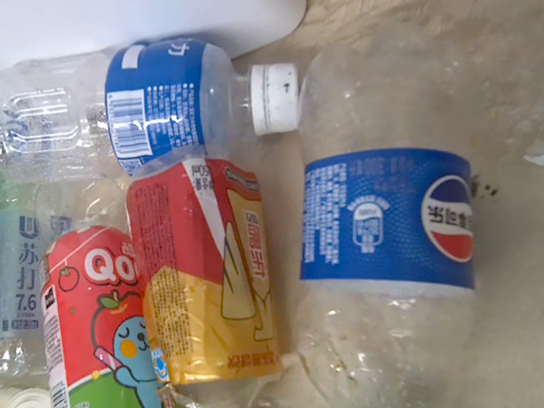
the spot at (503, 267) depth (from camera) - 20.9 cm.
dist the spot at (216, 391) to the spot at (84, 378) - 6.5 cm.
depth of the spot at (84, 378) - 21.3 cm.
